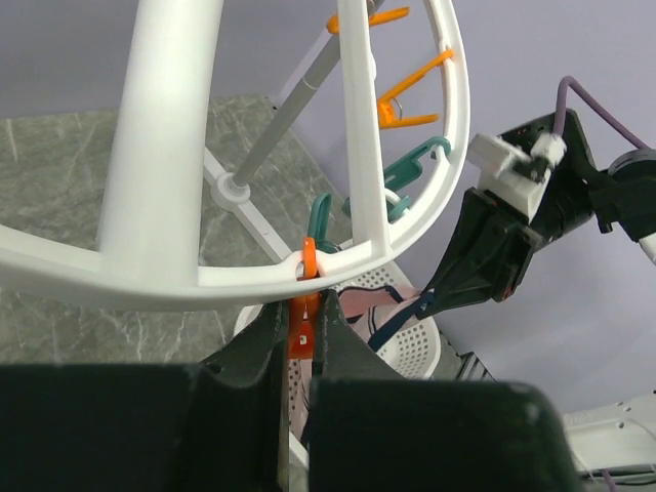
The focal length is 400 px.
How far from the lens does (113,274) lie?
3.66 inches

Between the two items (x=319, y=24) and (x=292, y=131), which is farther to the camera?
(x=292, y=131)

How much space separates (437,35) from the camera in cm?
23.7

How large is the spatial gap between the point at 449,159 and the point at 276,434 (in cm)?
16.9

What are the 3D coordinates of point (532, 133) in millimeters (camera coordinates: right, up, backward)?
(191, 107, -370)

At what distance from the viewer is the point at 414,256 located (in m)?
0.85

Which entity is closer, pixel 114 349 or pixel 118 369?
pixel 118 369

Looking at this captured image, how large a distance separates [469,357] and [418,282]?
0.19 metres

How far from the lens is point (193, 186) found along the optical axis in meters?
0.11

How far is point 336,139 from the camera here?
0.86m

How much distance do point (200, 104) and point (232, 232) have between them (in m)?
0.51

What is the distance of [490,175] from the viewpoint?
348mm

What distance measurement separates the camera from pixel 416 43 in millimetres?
703

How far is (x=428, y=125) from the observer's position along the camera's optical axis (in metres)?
0.74

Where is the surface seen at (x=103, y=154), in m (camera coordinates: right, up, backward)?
(-0.308, 0.130, -0.547)

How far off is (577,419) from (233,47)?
73.6cm

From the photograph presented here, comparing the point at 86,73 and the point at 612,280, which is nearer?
the point at 86,73
